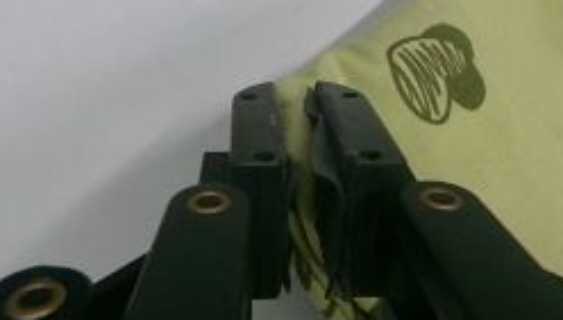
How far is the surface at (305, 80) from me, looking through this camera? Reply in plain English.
Roughly 14.0 centimeters from the viewpoint.
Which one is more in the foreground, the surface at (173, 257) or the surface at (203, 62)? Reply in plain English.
The surface at (173, 257) is in front.
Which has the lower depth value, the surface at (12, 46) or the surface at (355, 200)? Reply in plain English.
That would be the surface at (355, 200).
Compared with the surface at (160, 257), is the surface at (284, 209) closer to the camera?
No.
